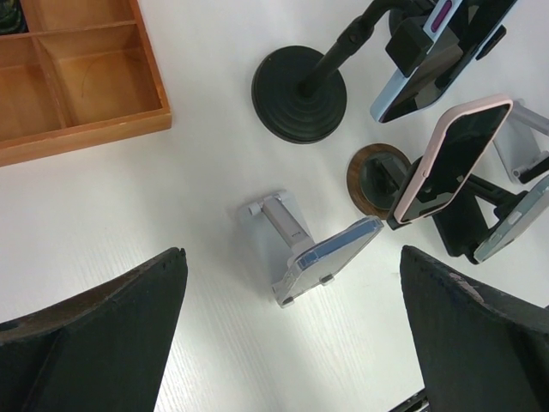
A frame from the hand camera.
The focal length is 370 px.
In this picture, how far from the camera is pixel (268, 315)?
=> 39.7 cm
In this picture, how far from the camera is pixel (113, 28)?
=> 33.9 cm
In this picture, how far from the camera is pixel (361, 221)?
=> 26.6 cm
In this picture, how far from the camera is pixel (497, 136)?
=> 49.6 cm
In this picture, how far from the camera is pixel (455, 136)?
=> 30.1 cm
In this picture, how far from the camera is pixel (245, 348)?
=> 38.8 cm
